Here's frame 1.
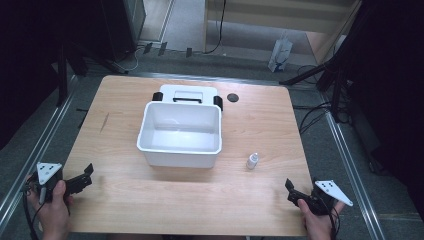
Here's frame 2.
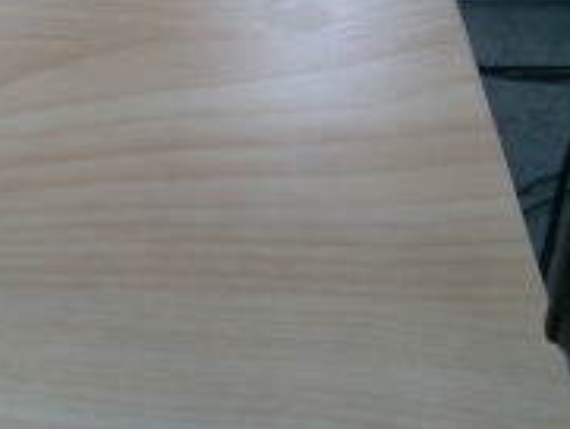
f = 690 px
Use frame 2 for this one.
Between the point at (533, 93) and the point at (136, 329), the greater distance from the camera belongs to the point at (533, 93).
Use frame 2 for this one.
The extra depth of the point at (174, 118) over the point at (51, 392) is 4.7 cm.
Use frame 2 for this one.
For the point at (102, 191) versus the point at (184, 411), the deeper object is the point at (102, 191).
